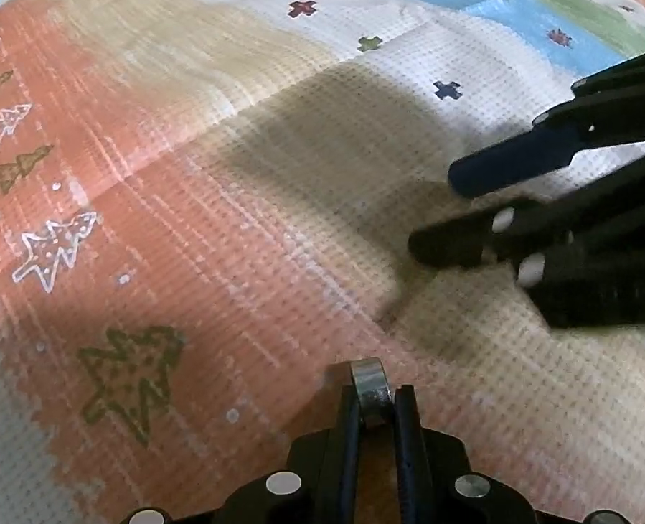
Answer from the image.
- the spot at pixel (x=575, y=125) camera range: 136 mm
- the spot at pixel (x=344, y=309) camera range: 138 mm
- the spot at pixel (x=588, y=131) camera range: 134 mm
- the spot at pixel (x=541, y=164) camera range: 147 mm
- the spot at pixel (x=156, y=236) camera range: 154 mm
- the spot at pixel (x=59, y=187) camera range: 170 mm
